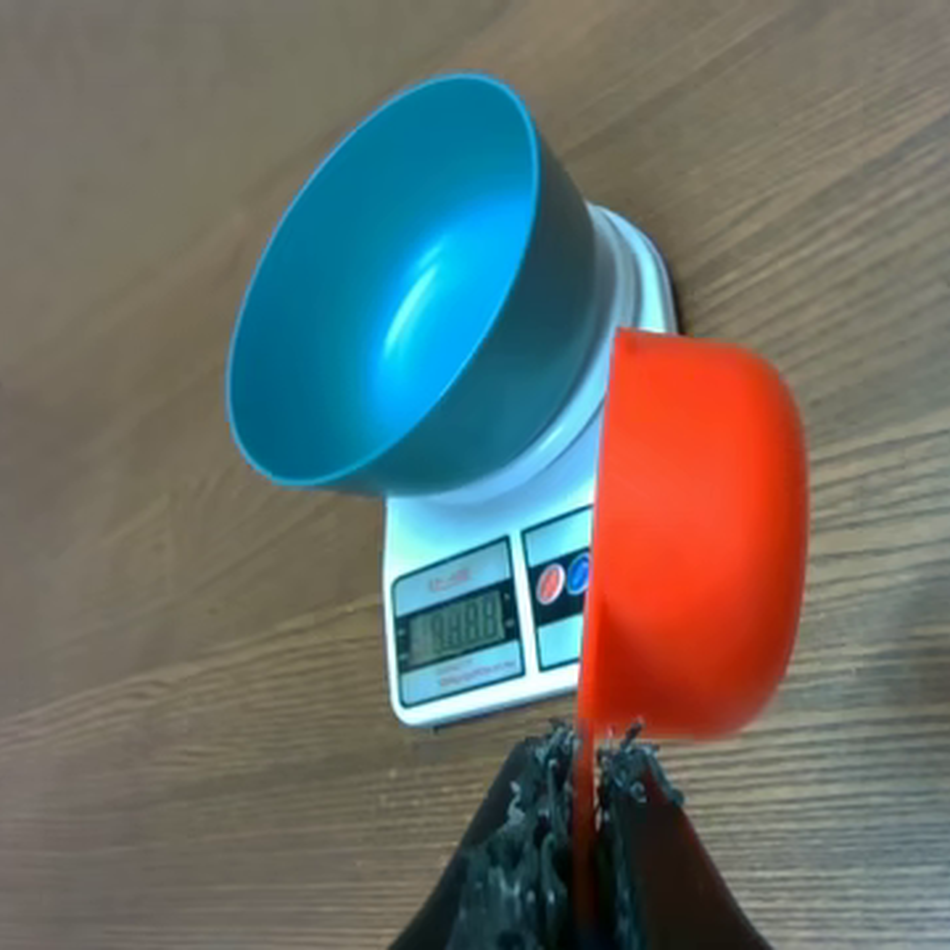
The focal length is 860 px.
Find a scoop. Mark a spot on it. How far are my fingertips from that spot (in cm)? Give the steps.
Where the fingertips would meet: pixel (600, 785), depth ≈ 9.5 cm
Scoop: pixel (690, 539), depth ≈ 10.4 cm
Ahead = object depth − fingertip depth = 10.4 − 9.5 = 0.9 cm
Right of the fingertips ≈ 1.1 cm
Down from the fingertips ≈ -2.7 cm
Straight-line distance = √(ahead² + right² + down²) = √(0.9² + 1.1² + (-2.7)²) = 3.1 cm
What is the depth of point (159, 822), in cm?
44.9
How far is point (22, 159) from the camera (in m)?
0.627
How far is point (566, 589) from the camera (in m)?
0.318
